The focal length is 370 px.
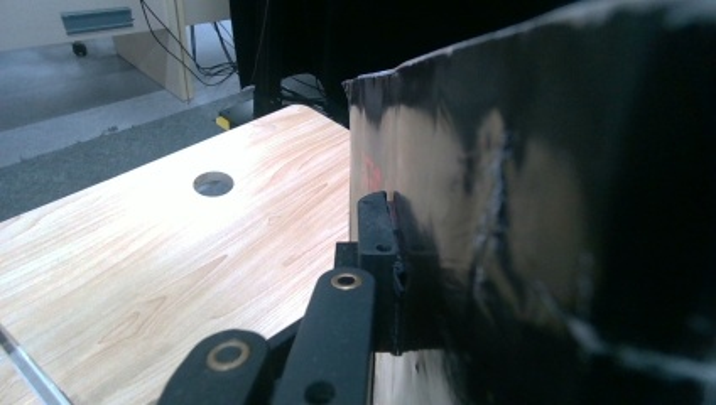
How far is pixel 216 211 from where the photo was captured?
442mm

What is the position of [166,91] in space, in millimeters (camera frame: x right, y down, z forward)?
(-881, -508, 1670)

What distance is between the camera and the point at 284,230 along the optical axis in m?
0.442

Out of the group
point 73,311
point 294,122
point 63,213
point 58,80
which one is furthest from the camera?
point 58,80

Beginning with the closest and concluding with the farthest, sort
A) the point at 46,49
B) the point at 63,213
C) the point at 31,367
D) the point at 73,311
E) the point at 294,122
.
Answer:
the point at 31,367
the point at 73,311
the point at 63,213
the point at 294,122
the point at 46,49

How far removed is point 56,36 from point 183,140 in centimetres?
48.9

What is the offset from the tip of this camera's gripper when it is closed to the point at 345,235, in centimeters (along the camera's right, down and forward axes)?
(-2.6, 3.3, 34.2)

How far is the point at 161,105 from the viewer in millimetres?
1590

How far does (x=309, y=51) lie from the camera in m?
1.605

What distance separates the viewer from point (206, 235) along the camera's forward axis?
0.414 metres

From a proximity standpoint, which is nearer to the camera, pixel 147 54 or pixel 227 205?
pixel 227 205

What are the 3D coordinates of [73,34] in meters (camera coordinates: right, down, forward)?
(-0.948, -0.560, 1.209)

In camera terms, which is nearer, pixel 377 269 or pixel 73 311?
pixel 377 269

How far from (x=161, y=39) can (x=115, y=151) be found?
1.585 feet

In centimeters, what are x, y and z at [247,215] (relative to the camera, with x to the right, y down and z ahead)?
(-13.6, 1.5, 44.8)

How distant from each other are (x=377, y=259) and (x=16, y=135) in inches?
67.71

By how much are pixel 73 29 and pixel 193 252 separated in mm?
1275

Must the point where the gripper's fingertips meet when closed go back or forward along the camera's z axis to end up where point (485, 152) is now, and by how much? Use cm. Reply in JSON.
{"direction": "back", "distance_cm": 5.7}

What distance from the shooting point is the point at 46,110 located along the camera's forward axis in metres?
1.409

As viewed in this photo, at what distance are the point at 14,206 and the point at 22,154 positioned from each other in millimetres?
257

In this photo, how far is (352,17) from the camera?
138.6 cm

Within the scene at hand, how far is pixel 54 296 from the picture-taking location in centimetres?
33.1

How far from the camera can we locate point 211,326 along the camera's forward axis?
0.339 meters

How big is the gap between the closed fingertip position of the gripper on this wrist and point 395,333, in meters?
0.037

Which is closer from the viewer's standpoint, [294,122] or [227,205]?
[227,205]

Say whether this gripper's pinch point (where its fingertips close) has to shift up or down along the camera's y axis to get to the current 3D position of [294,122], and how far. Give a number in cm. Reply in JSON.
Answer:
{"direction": "up", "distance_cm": 14.3}

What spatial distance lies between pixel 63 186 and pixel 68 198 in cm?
97.2
